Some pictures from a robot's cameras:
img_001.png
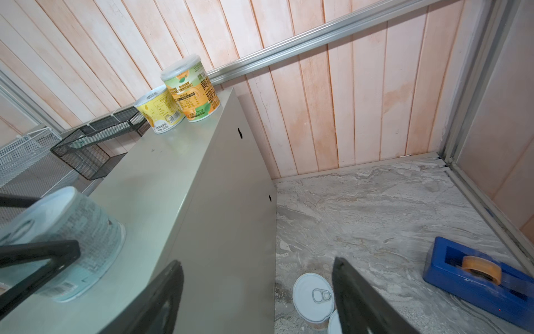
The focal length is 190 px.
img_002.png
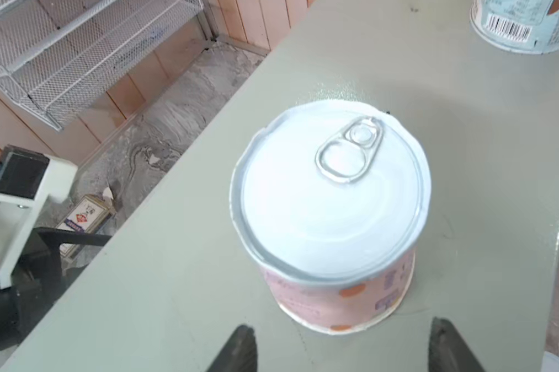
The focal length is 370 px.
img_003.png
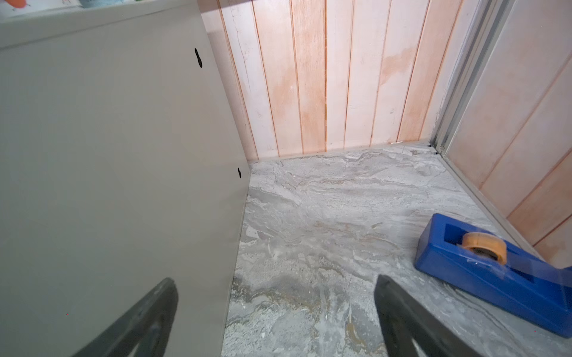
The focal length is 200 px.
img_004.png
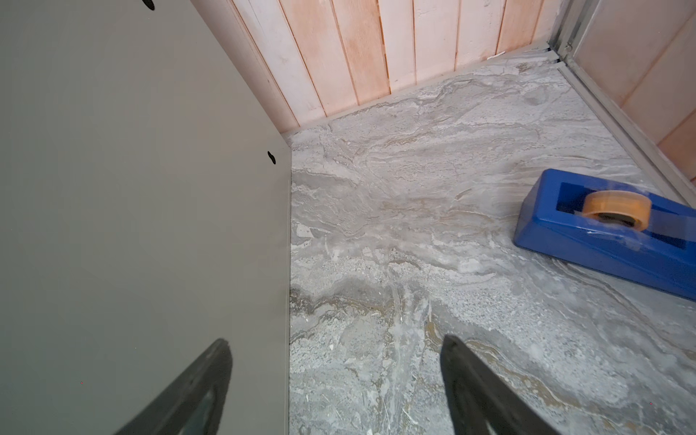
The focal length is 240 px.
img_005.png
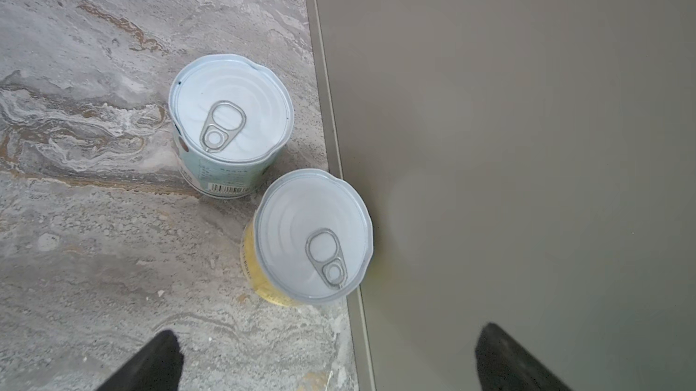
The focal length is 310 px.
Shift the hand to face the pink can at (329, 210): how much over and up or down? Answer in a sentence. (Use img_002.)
Move the gripper 0.0 centimetres to the left and 0.6 centimetres up.

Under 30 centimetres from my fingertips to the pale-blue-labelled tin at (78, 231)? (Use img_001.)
Yes.

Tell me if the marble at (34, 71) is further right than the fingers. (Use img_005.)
No.

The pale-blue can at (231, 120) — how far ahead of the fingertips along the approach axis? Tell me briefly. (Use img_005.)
12.3 centimetres or so.

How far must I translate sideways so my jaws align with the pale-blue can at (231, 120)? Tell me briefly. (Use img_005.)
5.7 centimetres to the left, more or less.

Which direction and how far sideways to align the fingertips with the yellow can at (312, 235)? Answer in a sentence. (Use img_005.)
It comes to 0.7 centimetres to the left.

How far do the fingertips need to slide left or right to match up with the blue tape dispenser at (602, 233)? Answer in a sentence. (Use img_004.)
It's 23.4 centimetres to the right.

